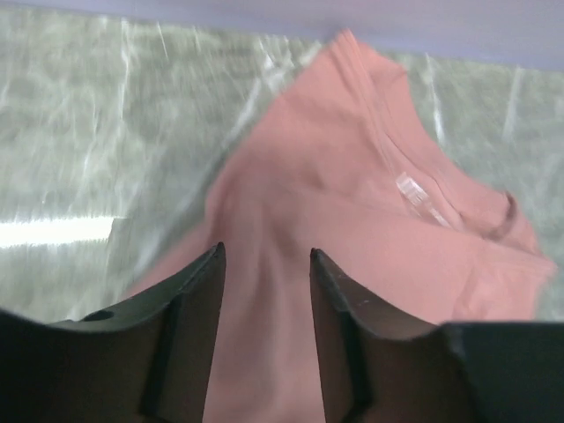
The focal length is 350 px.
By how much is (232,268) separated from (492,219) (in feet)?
0.66

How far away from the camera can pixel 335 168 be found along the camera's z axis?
214mm

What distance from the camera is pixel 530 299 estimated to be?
10.89 inches

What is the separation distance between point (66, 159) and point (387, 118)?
0.19 meters

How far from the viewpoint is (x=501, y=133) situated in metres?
0.26

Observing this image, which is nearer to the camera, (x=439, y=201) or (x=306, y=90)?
(x=306, y=90)

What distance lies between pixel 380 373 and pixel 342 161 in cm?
17.4

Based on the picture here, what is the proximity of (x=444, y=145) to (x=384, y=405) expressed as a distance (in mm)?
227

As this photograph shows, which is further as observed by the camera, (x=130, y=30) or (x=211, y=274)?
(x=130, y=30)

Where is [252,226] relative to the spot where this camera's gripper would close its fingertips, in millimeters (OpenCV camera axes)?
(-10, -11, 47)

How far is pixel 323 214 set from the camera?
0.21m

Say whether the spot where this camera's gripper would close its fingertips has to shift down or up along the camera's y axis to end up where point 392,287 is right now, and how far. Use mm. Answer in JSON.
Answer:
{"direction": "down", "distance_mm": 32}

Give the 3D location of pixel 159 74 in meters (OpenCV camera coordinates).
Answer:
(-0.063, -0.072, 0.178)

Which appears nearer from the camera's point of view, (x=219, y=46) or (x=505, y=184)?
(x=219, y=46)

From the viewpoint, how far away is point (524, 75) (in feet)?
0.89

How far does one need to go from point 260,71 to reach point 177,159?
0.07 meters

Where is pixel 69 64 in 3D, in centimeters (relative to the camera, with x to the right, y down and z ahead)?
(-10.2, -7.1, 16.4)

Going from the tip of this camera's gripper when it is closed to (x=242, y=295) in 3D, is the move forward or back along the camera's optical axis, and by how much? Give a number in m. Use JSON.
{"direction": "forward", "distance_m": 0.045}

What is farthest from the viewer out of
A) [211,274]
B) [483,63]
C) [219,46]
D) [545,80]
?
[545,80]

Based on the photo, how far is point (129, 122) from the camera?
6.82 inches

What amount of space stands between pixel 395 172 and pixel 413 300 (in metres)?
0.09

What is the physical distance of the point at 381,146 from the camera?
0.23 meters

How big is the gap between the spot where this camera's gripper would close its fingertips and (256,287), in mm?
54

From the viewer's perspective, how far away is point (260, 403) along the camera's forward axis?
7.78 inches

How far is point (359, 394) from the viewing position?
0.06 meters

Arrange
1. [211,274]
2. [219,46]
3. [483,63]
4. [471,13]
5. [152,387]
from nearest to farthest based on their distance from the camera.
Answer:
[152,387] → [211,274] → [219,46] → [471,13] → [483,63]

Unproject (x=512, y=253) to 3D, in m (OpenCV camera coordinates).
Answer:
(0.182, 0.031, 0.269)
